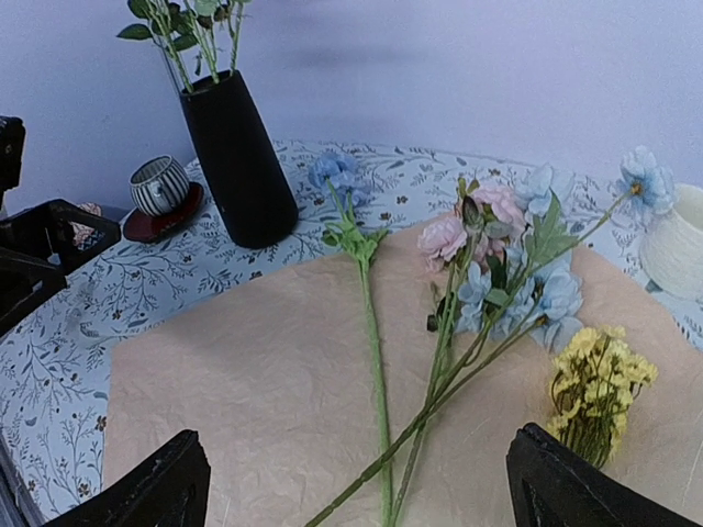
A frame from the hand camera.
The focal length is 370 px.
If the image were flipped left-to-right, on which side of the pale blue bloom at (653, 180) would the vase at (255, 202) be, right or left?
right
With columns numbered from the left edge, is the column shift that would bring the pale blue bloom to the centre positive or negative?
negative
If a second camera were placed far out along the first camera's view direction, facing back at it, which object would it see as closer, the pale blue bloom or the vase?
the vase
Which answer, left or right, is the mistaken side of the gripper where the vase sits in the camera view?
right
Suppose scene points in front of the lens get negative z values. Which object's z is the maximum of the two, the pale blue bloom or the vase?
the pale blue bloom
